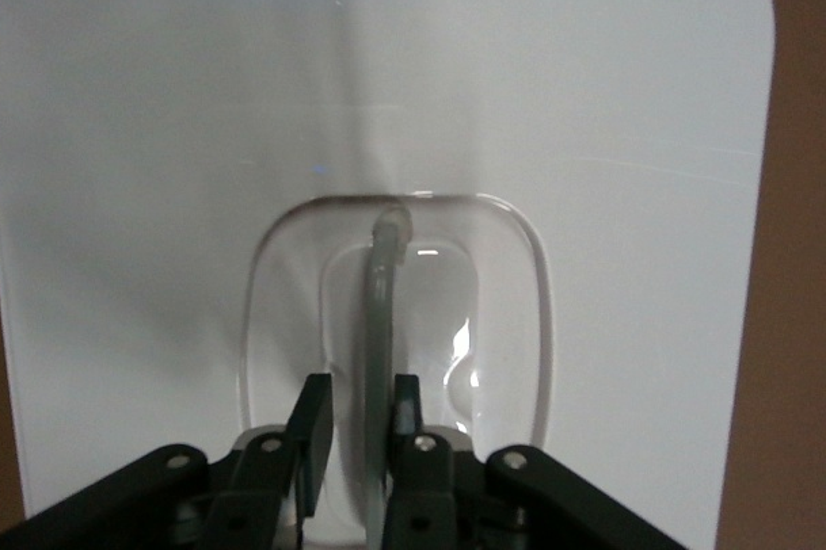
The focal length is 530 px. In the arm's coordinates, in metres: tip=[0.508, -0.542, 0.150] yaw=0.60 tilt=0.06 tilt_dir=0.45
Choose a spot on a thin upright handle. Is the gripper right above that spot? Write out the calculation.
Thin upright handle: pixel (379, 306)
Spot straight below the gripper: (363, 429)
Gap right in the picture ≈ 0.006 m
Gap up in the picture ≈ 0.036 m
Picture right, in the arm's axes = (cos(yaw), sin(yaw)) = (cos(0.60), sin(0.60)) = (0.825, 0.565)
Picture up, in the arm's axes = (-sin(yaw), cos(yaw)) = (-0.565, 0.825)
Move = gap right * picture right + gap up * picture up = 0.006 * (0.825, 0.565) + 0.036 * (-0.565, 0.825) = (-0.015, 0.033) m
Target = tip + move = (0.508, -0.542) + (-0.015, 0.033) = (0.493, -0.509) m
Distance to move = sqrt((-0.015)^2 + 0.033^2) = 0.036 m
Lined up (within 0.02 m)? 0.036 >= 0.02, so no
